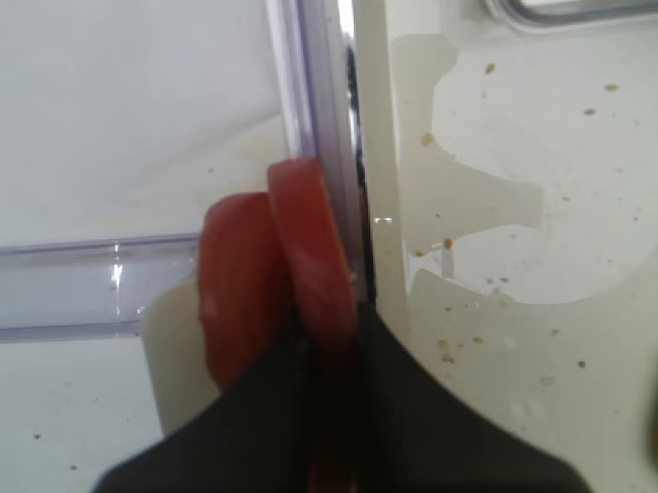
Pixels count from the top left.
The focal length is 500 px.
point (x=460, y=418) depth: 7 cm.
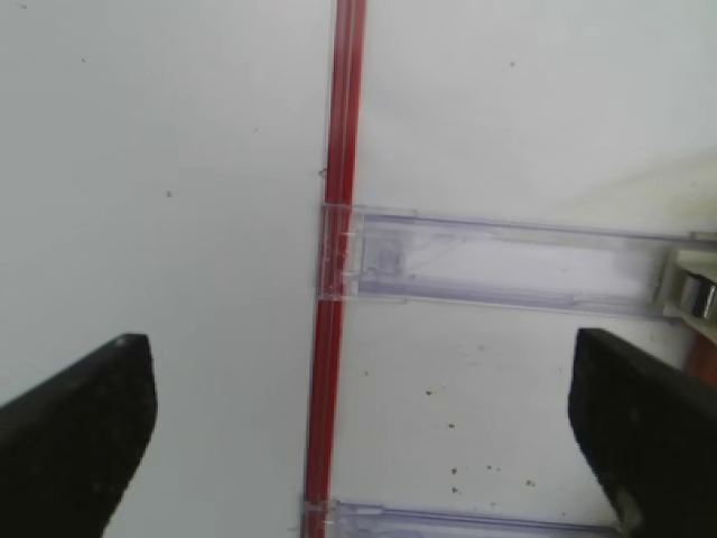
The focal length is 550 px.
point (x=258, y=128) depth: 21 cm.
